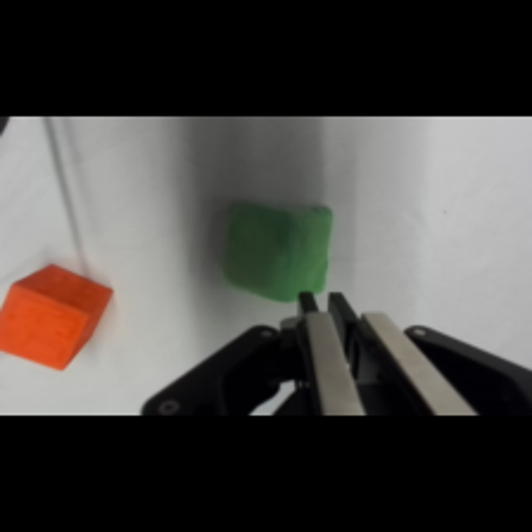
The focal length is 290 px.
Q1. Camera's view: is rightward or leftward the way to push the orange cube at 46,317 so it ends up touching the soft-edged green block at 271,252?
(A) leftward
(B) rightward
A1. (B) rightward

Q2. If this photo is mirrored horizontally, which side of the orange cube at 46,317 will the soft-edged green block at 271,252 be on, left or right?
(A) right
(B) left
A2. (B) left

